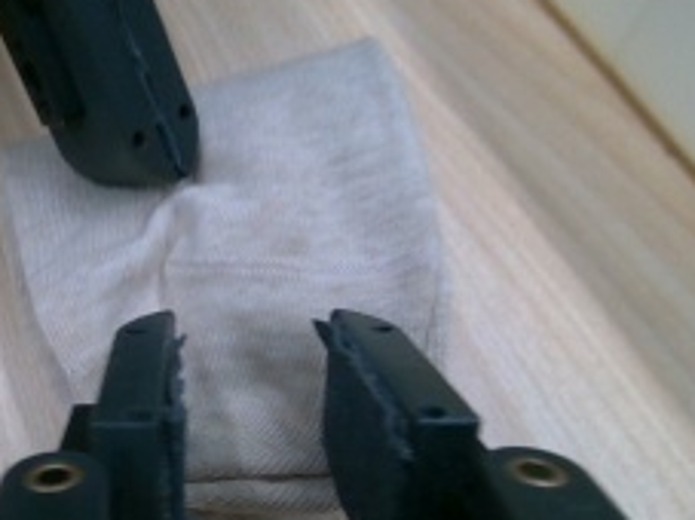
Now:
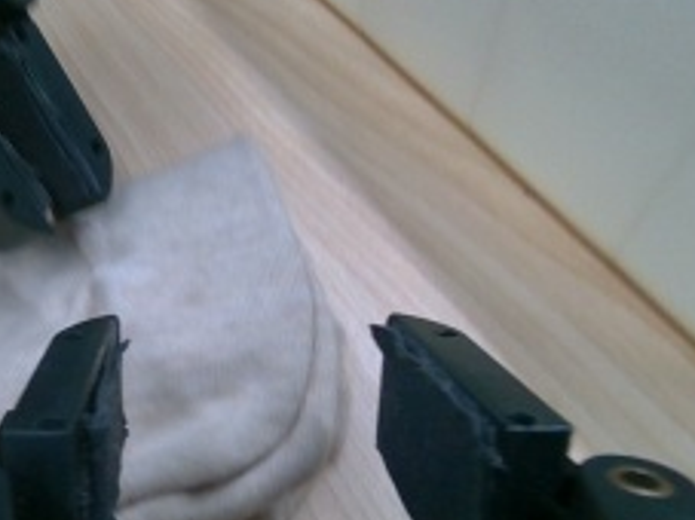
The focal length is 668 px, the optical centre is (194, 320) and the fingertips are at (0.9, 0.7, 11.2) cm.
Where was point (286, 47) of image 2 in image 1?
out of view
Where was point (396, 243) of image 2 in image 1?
[515, 194]
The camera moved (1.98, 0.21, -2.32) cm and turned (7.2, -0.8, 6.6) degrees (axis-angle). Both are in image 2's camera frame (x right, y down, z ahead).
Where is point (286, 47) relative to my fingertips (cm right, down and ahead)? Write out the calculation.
Match in image 1: out of view, so can't triangulate
Depth ≈ 23.2 cm
Right of the camera = (x - centre x) * depth / focal length = (286 - 194) * 23.2 / 668 = 3.2 cm
Down from the camera = (y - centre y) * depth / focal length = (47 - 320) * 23.2 / 668 = -9.5 cm
Offset = (right, down, depth) - fingertips = (3.2, -9.5, 23.2) - (0.9, 0.7, 11.2) = (2.3, -10.2, 12.0) cm
Between the fingers? no
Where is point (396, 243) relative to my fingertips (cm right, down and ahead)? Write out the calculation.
Match in image 1: (515, 194)
Lens distortion: small
With the camera's turn undone = (515, 194) rotated by (-7.2, 0.8, -6.6) degrees = (509, 243)
Disparity in x = 509 - 396 = 113 px
Pixels from centre = 509 - 194 = 315 px
Depth = (focal length * move right - pixels from centre * move ahead) / disparity = (668 * 1.98 - 315 * (-2.32)) / 113 = (1322.64 - (-730.8)) / 113 = 2053.44 / 113 = 18.2 cm
Right of the camera = (x - centre x) * depth / focal length = (396 - 194) * 18.2 / 668 = 5.5 cm
Down from the camera = (y - centre y) * depth / focal length = (243 - 320) * 18.2 / 668 = -2.1 cm
Offset = (right, down, depth) - fingertips = (5.5, -2.1, 18.2) - (0.9, 0.7, 11.2) = (4.6, -2.8, 7.0) cm
Between the fingers? no
